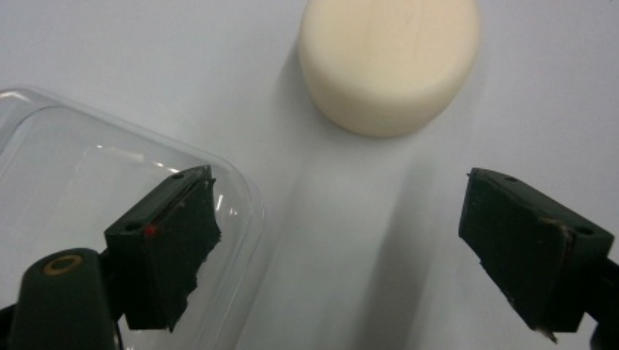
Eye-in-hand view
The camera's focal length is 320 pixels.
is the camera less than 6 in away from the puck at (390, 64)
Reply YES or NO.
YES
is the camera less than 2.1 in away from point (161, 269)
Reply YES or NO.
NO
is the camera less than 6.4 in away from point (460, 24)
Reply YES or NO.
YES
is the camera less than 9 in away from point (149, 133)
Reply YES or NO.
YES
